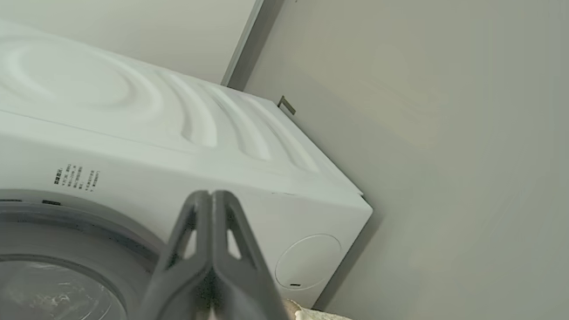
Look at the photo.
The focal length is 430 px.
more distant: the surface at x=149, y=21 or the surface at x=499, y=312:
surface at x=149, y=21
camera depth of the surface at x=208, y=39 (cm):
106.6
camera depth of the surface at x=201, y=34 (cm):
105.3
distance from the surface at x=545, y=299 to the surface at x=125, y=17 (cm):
92.7
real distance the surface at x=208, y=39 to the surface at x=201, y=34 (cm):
2.2
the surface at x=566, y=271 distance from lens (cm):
46.2
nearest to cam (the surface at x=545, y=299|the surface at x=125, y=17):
surface at x=545, y=299
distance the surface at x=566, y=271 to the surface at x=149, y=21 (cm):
90.5
